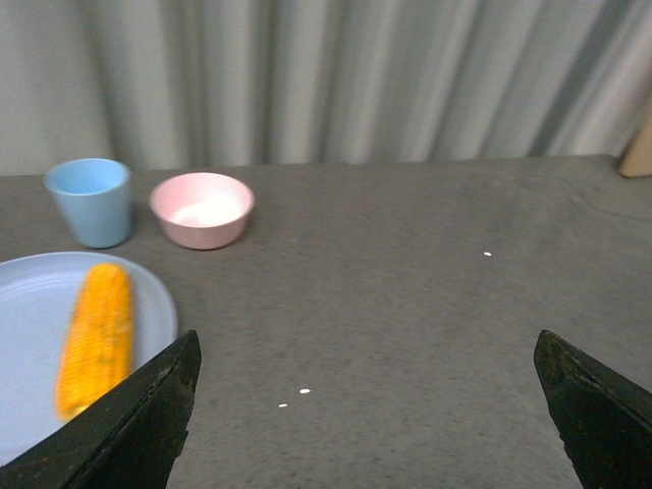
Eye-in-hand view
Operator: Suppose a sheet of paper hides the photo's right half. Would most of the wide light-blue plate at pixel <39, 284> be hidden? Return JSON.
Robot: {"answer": "no"}
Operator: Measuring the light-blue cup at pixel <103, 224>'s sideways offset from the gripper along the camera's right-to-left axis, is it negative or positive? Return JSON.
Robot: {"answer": "positive"}
